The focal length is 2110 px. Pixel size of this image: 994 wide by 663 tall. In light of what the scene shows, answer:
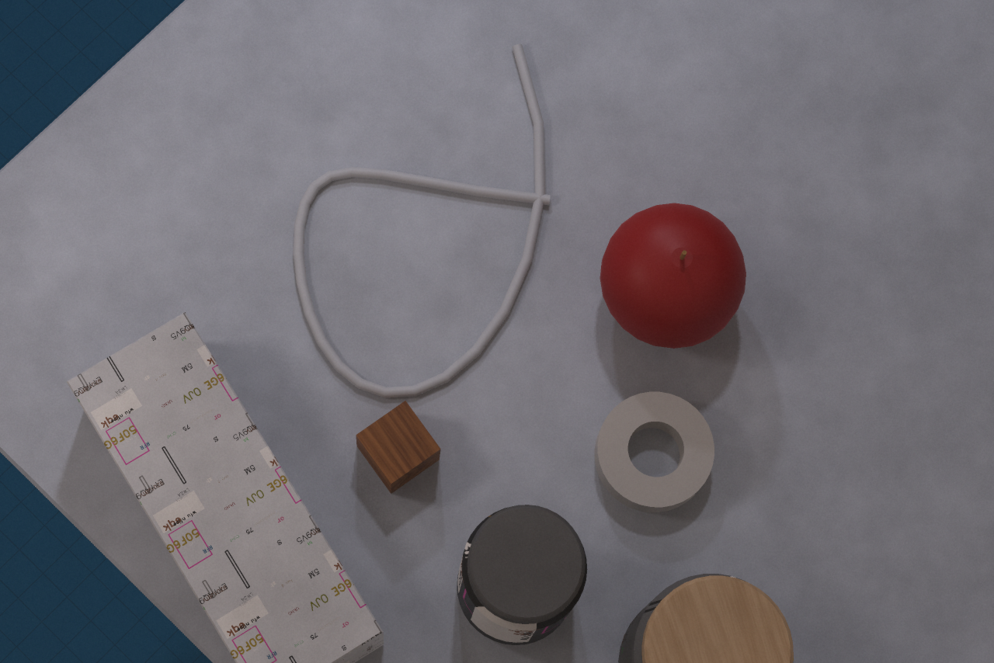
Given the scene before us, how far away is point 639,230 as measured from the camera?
117.3 centimetres

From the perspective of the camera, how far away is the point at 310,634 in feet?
3.630

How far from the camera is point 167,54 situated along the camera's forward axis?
125.5 centimetres

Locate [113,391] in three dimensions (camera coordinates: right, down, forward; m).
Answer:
(-0.205, 0.032, 1.132)

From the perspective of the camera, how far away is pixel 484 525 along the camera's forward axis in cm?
109.0

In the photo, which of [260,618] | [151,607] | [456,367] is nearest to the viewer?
[260,618]

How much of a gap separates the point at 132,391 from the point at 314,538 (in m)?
0.126

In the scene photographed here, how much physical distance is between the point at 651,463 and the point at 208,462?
0.256 meters

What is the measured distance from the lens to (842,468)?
1.215 meters

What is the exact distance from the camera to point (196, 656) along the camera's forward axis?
76.41 inches

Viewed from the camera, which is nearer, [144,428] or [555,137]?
[144,428]

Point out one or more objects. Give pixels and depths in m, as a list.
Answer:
- jar [521, 574]: 1.085 m
- box [224, 503]: 1.121 m

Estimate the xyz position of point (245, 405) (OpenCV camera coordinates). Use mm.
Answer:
(-144, 42, 1207)

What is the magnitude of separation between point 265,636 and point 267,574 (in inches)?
1.28

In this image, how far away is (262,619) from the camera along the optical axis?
3.633 ft

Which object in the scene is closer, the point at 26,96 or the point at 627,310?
the point at 627,310

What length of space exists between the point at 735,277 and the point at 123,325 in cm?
35.0

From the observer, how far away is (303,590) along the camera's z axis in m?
1.112
